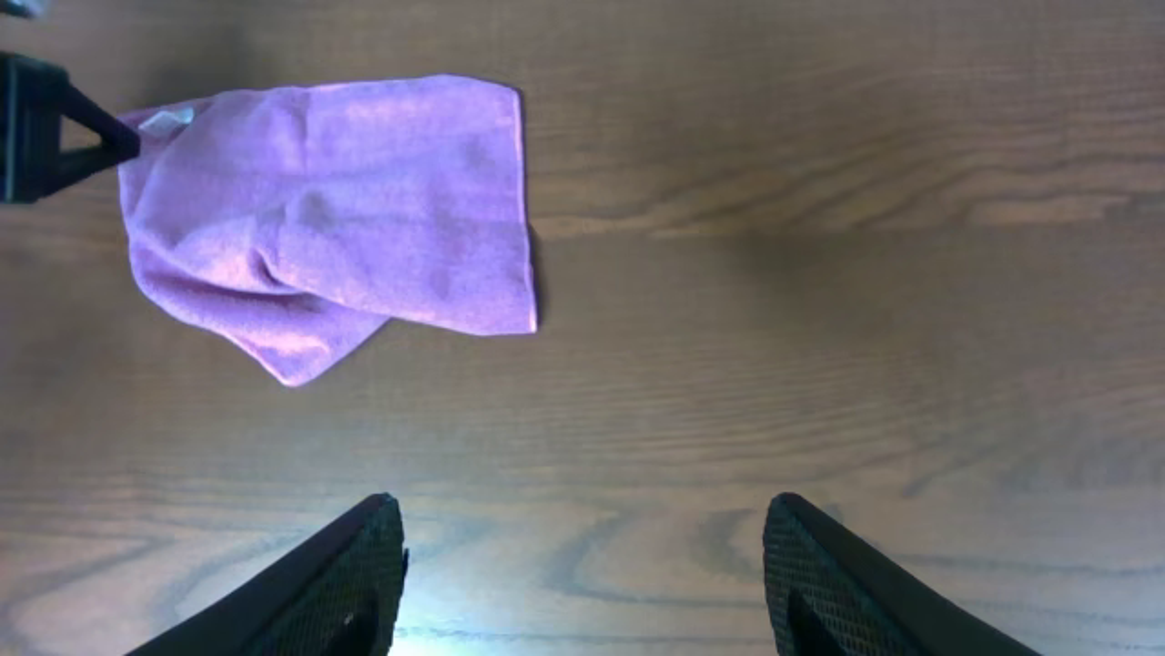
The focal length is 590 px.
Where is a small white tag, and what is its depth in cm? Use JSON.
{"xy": [164, 124], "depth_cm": 39.6}
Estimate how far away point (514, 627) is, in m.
0.346
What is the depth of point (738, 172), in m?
0.410
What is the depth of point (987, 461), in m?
0.370
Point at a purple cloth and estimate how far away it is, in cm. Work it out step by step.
Location: (324, 206)
Opposite edges: (130, 248), (525, 218)
Size in the image = √((525 - 130)² + (248 - 218)²) = 396 px
Actual size ≈ 24.4 cm
Distance = focal length × actual size / size in the image = 590 × 24.4 / 396 = 36.4 cm
